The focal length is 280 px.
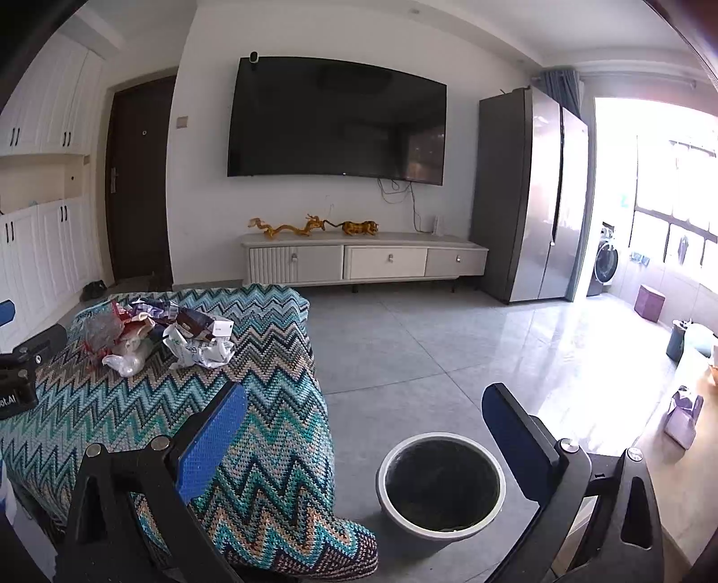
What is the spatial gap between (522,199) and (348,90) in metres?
1.450

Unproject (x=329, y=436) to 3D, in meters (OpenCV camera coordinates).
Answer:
(-0.043, 0.159, 0.308)

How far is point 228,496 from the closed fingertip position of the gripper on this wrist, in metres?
0.203

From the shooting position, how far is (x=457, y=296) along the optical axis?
203.4 cm

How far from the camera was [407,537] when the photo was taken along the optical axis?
0.477 metres

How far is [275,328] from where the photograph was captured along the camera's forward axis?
49.3cm

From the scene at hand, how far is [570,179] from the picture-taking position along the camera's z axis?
5.468 feet

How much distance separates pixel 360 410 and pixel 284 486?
0.749 m

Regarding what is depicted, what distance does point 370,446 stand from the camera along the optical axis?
0.784 metres

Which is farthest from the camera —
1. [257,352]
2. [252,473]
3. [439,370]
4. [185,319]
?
[439,370]

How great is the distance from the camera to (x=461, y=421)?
0.888m

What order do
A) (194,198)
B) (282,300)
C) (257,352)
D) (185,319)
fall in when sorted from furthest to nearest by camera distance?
1. (194,198)
2. (282,300)
3. (257,352)
4. (185,319)

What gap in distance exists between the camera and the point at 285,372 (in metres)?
0.377

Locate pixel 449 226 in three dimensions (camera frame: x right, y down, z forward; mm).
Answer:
(721, -669, 2211)

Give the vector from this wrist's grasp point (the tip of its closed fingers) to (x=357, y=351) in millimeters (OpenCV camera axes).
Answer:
(-32, 178, 1157)

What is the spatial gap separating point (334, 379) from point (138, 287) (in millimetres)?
2029

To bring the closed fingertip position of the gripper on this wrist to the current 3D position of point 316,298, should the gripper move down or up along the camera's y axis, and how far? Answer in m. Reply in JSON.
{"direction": "up", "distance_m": 0.083}

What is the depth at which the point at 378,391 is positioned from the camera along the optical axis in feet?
3.396

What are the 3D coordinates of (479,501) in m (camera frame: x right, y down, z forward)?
(0.238, 0.403, 0.429)

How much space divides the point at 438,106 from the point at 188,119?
1837 mm

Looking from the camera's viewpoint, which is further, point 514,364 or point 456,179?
point 456,179

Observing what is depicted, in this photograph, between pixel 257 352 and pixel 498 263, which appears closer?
pixel 257 352

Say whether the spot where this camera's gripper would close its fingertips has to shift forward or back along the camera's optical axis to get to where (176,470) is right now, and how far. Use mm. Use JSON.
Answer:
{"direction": "back", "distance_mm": 75}

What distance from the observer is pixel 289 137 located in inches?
59.82

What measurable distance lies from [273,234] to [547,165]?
2047 millimetres

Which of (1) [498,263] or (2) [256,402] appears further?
(1) [498,263]

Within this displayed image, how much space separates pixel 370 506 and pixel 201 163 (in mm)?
2035
